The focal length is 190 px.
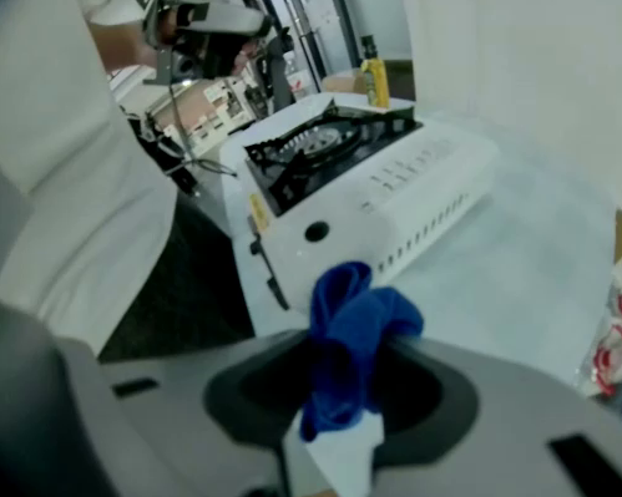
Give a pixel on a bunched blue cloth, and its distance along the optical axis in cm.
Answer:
[355, 323], 8.0 cm

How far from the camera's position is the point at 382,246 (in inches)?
5.17

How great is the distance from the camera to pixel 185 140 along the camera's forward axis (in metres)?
3.64

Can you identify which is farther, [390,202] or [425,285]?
[425,285]

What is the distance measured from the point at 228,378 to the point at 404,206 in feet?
0.49

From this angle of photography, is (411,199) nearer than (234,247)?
Yes

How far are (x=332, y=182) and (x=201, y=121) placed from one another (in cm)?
517.5

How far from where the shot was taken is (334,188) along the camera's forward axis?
0.18 m

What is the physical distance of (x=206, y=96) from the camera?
332.7 cm

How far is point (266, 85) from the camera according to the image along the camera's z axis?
2268 mm

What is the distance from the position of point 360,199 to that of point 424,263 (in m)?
0.10

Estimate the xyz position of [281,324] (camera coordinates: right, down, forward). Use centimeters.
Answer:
(-3.6, 8.8, 21.2)

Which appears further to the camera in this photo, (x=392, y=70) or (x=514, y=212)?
(x=392, y=70)

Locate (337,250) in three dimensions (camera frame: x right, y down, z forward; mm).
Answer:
(20, 2, 140)

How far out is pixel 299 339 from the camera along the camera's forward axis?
3.37 inches

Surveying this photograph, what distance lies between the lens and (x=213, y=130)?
12.620ft

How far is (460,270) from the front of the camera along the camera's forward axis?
157 millimetres

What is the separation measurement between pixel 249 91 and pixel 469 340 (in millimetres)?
4596
